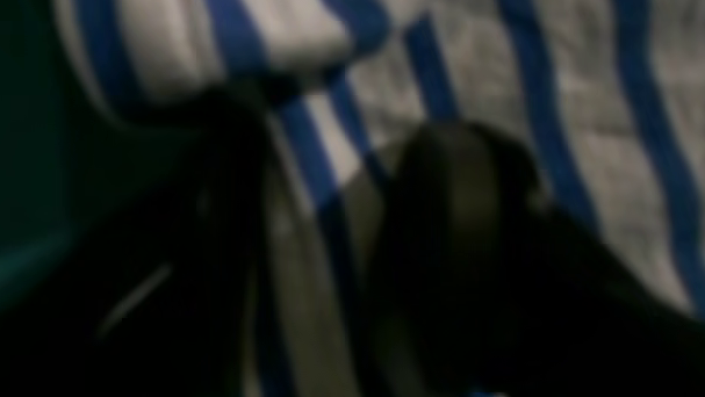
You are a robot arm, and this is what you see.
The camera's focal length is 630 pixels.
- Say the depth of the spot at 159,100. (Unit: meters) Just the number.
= 0.099
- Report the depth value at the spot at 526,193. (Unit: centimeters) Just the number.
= 8.6
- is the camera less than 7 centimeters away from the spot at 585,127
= no
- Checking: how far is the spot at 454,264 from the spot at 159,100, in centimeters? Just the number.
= 5.2
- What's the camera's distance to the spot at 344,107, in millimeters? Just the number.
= 108
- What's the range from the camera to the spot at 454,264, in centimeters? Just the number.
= 8.4
